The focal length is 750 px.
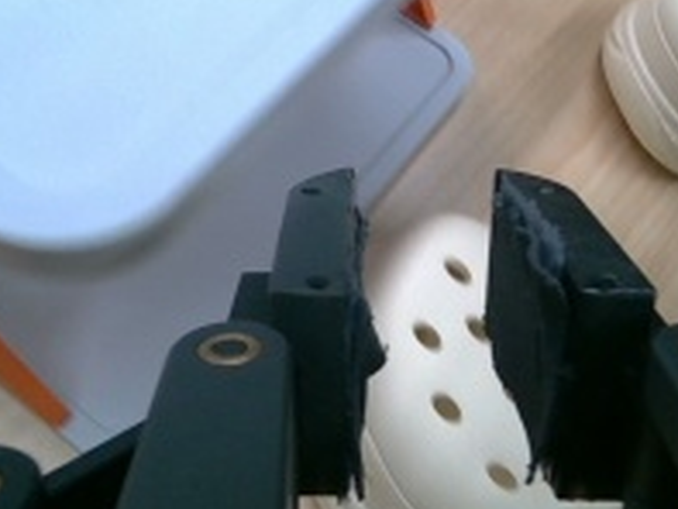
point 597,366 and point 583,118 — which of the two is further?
point 583,118

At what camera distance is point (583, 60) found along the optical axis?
37.8cm

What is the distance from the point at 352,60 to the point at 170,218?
242 mm

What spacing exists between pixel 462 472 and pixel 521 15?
259 mm

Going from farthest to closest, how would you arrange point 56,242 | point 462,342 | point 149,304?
1. point 149,304
2. point 462,342
3. point 56,242

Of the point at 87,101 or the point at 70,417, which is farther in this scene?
the point at 70,417

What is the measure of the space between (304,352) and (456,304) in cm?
15.7

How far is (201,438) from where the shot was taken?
63 millimetres

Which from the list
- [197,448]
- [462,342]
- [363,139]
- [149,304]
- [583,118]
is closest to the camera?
[197,448]

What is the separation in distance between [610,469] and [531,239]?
29 mm

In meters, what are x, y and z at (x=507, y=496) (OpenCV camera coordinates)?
(0.048, 0.068, 0.213)

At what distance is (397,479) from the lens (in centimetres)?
22.0

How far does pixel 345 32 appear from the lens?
0.133 metres

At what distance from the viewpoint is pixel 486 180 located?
335 mm

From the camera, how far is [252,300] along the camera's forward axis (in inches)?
3.65

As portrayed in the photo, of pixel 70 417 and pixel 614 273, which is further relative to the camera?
pixel 70 417

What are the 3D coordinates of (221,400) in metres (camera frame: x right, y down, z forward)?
(-0.010, 0.013, 0.068)

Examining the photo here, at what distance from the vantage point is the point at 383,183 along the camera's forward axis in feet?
1.037

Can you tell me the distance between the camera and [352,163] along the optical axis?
316mm

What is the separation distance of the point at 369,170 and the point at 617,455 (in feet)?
0.782

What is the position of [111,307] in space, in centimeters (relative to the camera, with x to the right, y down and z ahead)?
(-8.2, 1.9, 27.1)

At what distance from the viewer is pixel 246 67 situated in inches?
4.91

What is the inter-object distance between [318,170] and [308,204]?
0.677ft
